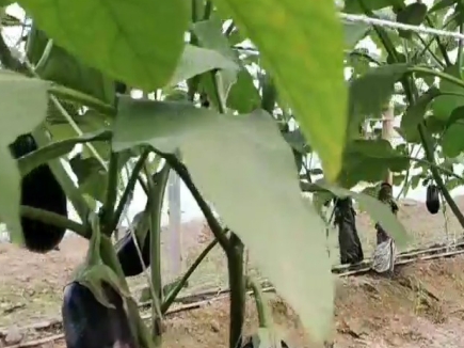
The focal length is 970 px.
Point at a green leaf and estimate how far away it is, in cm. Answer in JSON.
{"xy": [245, 193], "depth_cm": 69.4}
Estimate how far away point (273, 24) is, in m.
0.580
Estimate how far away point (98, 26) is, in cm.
62.5
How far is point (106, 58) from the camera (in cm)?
62.9
